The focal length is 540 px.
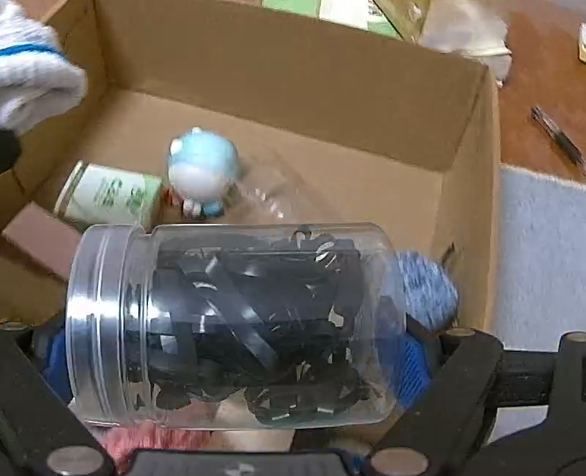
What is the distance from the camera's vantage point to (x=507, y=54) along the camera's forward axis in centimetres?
44.4

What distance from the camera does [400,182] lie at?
39.3 centimetres

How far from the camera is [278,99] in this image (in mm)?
387

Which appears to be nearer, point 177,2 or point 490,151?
point 490,151

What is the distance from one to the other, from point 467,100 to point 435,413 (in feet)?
0.996

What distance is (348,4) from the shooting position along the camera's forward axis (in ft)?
1.600

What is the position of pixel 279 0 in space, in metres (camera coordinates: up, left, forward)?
(0.222, 0.010, 0.483)

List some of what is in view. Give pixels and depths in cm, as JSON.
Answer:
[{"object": "open brown cardboard box", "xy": [295, 82], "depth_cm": 36.9}]

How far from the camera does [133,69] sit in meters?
0.401

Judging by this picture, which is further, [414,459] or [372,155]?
[372,155]

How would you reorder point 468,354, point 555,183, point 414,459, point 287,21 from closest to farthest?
point 414,459
point 468,354
point 287,21
point 555,183

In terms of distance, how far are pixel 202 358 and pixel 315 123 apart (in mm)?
310

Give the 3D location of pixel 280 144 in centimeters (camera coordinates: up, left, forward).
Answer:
(6.9, 0.9, 40.4)

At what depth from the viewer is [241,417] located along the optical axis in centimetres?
11.3

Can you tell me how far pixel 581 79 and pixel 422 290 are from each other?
38.9cm

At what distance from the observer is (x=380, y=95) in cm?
35.7

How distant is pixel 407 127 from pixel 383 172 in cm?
4.0

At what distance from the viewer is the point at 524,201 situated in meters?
0.394
